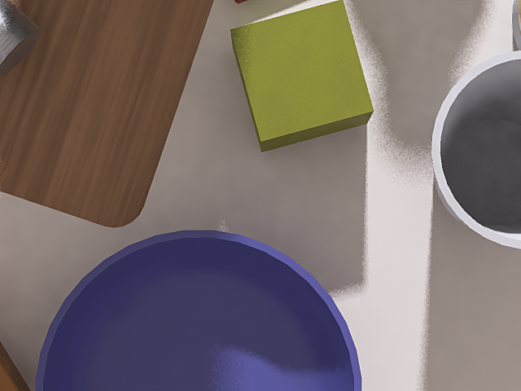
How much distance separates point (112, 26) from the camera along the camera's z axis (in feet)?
2.320

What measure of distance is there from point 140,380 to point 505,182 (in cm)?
16.9

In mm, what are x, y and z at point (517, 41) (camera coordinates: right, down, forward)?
(105, -63, 703)

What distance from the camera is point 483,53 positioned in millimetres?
706

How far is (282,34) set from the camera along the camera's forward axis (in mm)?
661

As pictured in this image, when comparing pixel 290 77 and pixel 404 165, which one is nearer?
pixel 290 77

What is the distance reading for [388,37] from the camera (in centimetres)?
70.7

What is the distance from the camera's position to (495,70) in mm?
613

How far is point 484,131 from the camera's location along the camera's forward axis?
700mm

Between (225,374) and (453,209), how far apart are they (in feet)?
0.461

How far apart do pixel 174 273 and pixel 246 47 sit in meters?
0.096

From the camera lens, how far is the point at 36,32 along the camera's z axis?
0.691m

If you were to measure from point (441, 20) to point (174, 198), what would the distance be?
132 mm

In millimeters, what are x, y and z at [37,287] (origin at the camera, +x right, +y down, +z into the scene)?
(-91, 38, 700)

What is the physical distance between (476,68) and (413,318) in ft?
0.442

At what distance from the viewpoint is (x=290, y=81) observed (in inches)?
25.99

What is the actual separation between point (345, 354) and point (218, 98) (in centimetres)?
11.9

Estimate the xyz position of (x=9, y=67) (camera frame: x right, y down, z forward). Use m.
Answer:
(-0.102, -0.052, 0.698)

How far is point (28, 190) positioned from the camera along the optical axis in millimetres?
703
